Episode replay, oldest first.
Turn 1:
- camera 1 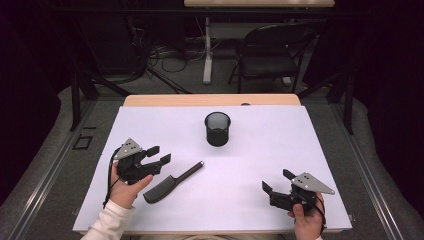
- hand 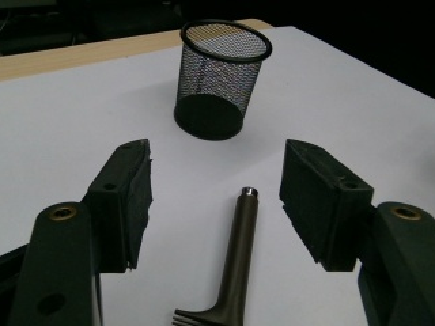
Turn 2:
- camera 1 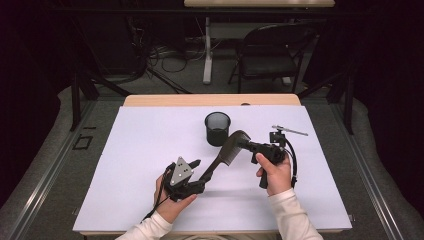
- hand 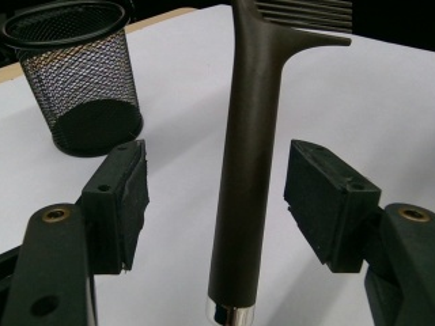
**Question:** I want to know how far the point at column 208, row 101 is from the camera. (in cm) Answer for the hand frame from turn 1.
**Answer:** Approx. 29.6 centimetres

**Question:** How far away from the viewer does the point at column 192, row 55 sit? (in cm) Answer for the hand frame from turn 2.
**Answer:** Approx. 39.3 centimetres

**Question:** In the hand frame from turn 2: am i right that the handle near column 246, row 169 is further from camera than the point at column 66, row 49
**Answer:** Nope

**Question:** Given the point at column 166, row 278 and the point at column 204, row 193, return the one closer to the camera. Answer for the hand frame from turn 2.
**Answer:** The point at column 166, row 278

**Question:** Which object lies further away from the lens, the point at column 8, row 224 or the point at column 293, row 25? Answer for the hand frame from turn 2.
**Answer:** The point at column 8, row 224

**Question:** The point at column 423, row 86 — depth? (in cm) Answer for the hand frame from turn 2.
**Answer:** Approx. 34.0 centimetres

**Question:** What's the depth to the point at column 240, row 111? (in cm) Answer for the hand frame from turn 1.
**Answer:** Approx. 32.2 centimetres

